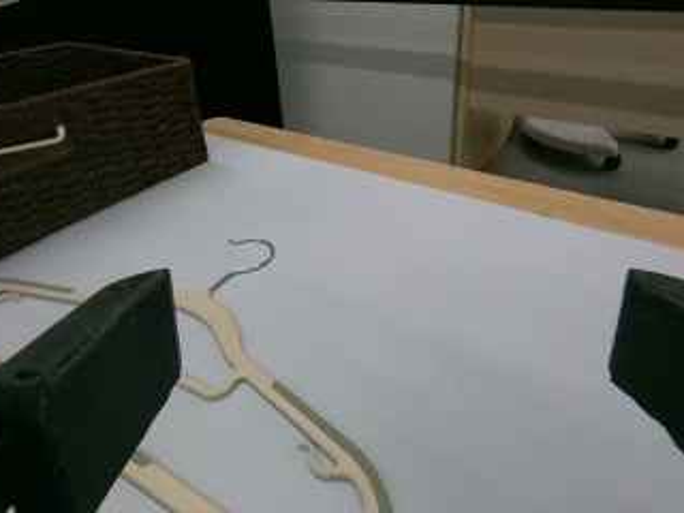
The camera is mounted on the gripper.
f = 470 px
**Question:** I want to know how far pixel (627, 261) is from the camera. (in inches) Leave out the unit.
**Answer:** 14.1

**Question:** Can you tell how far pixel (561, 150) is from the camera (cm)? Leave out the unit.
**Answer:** 189.2

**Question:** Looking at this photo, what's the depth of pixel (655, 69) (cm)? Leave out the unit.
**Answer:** 114.9

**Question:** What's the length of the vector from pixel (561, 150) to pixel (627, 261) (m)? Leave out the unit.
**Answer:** 1.736

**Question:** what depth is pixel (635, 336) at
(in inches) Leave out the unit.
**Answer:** 3.4

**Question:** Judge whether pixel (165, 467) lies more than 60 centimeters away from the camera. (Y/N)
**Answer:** N

